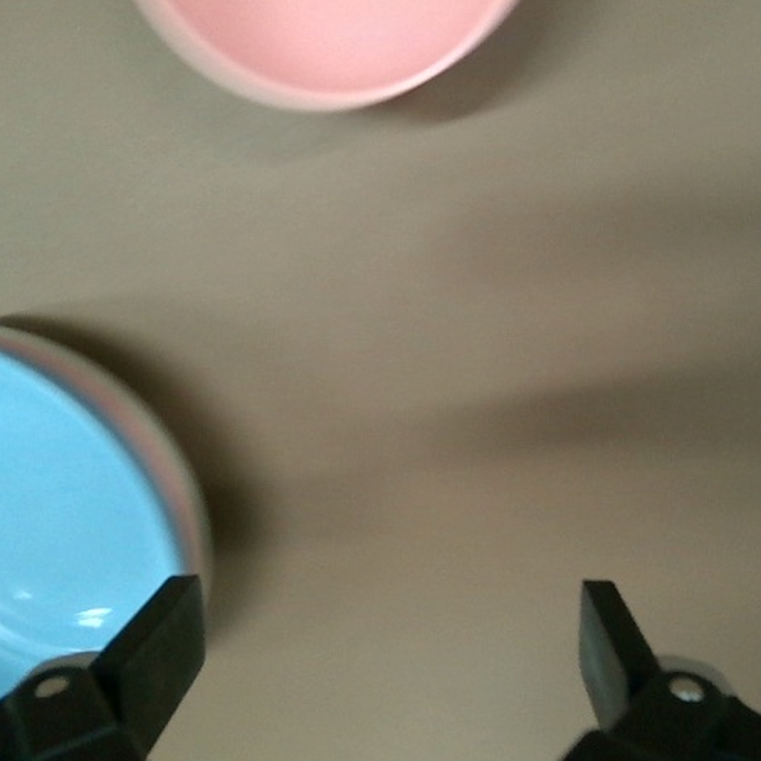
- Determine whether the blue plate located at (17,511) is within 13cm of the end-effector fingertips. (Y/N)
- N.
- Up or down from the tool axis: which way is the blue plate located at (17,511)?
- Down.
